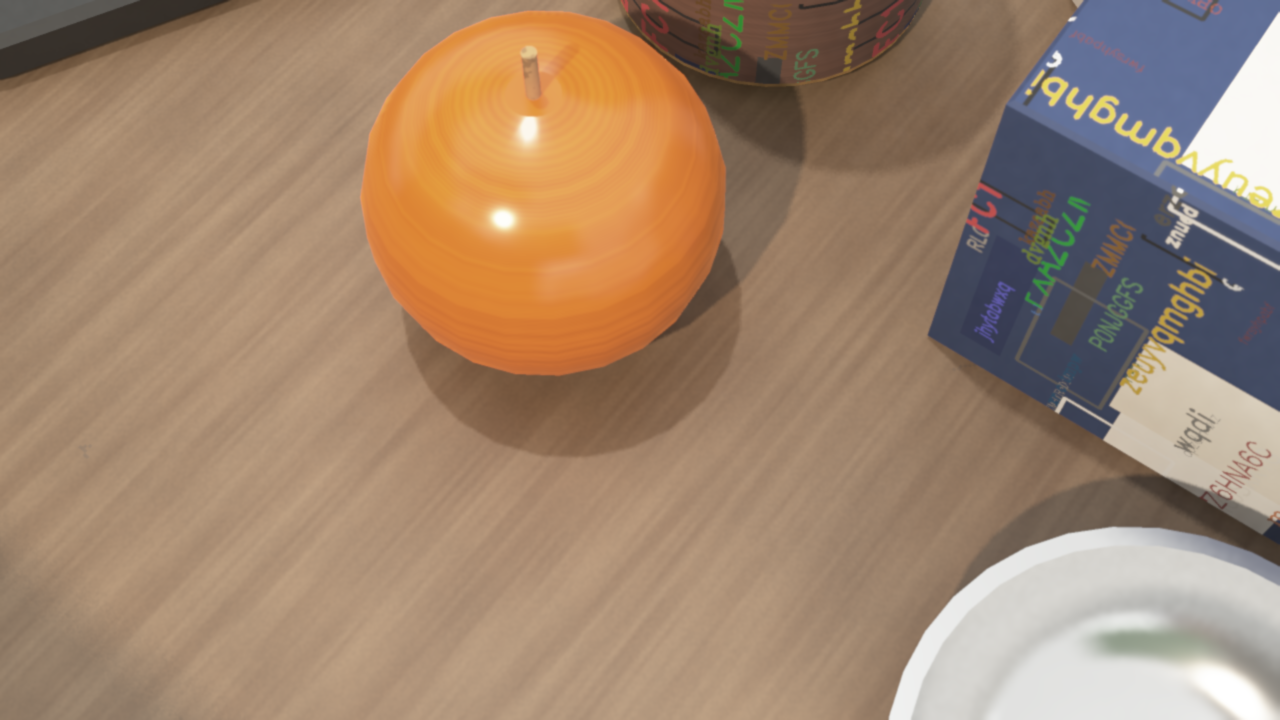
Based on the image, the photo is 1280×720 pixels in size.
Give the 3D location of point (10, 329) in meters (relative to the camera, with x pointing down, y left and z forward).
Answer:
(-0.006, 0.117, 0.285)

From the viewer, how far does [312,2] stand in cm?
32.0

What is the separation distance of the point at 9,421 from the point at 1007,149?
181 mm

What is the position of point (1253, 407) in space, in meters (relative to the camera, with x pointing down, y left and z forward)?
(0.007, -0.095, 0.238)

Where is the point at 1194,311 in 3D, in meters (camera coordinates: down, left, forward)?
(-0.007, -0.083, 0.228)

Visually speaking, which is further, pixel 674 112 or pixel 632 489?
pixel 632 489

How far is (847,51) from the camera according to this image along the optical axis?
298 mm

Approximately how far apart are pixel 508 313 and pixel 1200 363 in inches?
4.25

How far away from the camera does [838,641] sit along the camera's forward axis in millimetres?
257

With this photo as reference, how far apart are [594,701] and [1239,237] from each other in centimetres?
12.3

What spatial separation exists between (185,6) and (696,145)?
0.128 metres

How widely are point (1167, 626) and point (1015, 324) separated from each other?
0.055m

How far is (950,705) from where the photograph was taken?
23.9 centimetres

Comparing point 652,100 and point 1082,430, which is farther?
point 1082,430

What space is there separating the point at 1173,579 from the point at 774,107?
121mm

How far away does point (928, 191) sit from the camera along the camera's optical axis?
297 mm

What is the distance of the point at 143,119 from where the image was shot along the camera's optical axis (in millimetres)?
306

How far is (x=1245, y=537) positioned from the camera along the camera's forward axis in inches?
10.41

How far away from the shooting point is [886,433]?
27.4 cm

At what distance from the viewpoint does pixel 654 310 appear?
249 mm
